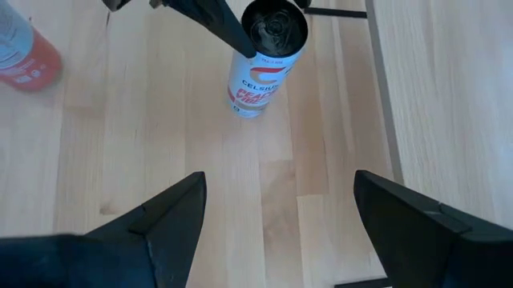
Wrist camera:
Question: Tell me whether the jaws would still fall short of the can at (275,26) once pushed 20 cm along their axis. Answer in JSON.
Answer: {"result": false}

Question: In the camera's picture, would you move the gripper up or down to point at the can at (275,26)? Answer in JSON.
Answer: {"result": "up"}

